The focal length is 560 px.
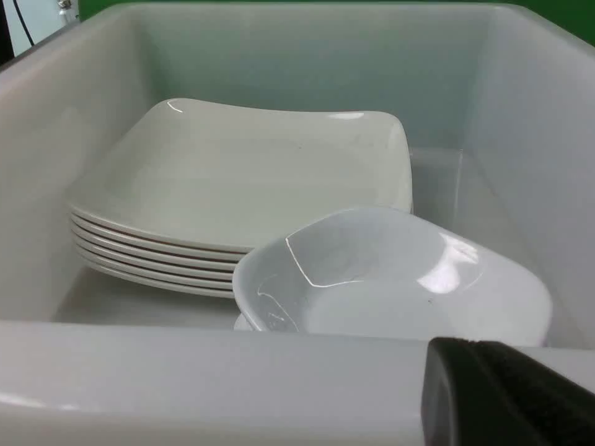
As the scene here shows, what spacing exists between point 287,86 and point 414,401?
497 mm

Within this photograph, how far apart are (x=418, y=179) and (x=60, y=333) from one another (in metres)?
0.453

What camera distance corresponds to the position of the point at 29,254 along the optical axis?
33.9 centimetres

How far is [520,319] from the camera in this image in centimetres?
23.0

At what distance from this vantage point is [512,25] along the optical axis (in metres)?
0.523

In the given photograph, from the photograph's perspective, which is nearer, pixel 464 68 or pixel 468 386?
pixel 468 386

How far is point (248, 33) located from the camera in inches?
22.39

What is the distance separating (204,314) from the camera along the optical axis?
1.200 feet

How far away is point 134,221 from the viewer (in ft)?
1.234

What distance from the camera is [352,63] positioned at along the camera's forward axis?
1.896 feet

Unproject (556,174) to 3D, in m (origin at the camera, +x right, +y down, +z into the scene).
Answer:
(0.185, -0.034, 0.417)

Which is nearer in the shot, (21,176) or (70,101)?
(21,176)

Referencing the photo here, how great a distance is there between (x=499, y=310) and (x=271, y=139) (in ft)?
0.995

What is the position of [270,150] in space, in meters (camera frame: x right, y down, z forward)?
(-0.023, -0.063, 0.486)

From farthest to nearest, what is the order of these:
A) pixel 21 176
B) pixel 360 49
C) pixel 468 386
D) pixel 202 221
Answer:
pixel 360 49 > pixel 202 221 > pixel 21 176 > pixel 468 386

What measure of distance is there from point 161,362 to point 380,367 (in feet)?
0.180

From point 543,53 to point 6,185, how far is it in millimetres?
407

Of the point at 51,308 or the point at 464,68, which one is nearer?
the point at 51,308

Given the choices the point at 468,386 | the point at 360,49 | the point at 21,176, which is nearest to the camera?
the point at 468,386

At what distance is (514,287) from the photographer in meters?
0.247

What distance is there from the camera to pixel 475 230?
0.474 metres

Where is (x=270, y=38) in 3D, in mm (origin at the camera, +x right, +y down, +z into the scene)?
(-28, -187, 570)

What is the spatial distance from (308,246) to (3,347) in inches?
6.30
